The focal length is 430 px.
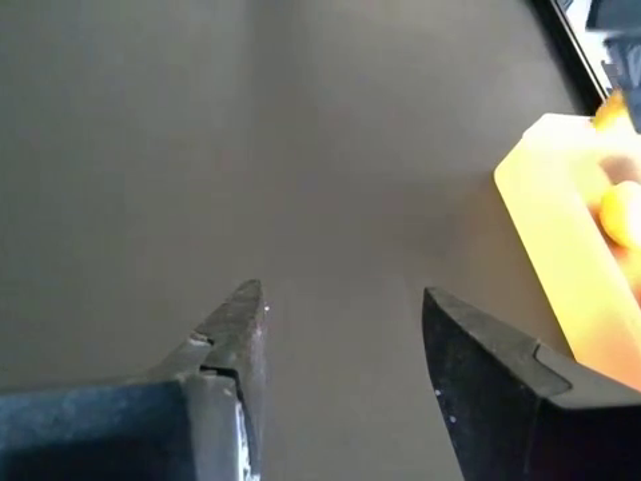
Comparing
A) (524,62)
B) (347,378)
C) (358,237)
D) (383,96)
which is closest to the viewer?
(347,378)

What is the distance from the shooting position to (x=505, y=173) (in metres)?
0.399

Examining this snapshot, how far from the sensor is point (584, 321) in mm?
342

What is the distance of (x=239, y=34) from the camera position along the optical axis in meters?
0.373

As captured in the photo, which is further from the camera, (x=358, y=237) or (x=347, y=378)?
(x=358, y=237)

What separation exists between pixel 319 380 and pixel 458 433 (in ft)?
0.617

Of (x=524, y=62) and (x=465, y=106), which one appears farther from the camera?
(x=524, y=62)

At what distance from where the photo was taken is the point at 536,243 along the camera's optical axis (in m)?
0.377

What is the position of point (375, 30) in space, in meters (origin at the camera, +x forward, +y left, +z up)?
(0.451, -0.057, 0.218)

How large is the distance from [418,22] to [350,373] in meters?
0.401

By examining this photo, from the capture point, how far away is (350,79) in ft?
1.302

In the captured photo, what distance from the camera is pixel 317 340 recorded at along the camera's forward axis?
274 millimetres

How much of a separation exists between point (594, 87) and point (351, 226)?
0.436 m

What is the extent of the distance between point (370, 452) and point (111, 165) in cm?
23.7

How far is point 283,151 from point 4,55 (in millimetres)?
193

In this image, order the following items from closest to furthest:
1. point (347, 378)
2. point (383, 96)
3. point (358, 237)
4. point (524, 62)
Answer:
1. point (347, 378)
2. point (358, 237)
3. point (383, 96)
4. point (524, 62)

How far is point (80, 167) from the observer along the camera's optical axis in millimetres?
265

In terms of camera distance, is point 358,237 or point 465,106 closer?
point 358,237

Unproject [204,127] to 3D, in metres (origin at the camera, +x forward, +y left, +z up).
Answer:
(0.312, 0.083, 0.081)

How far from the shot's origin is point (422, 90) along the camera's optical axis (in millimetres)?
430

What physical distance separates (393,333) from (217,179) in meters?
0.159

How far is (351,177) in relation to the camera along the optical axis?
0.342 metres

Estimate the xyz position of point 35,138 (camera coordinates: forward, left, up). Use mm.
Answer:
(263, 174, 62)
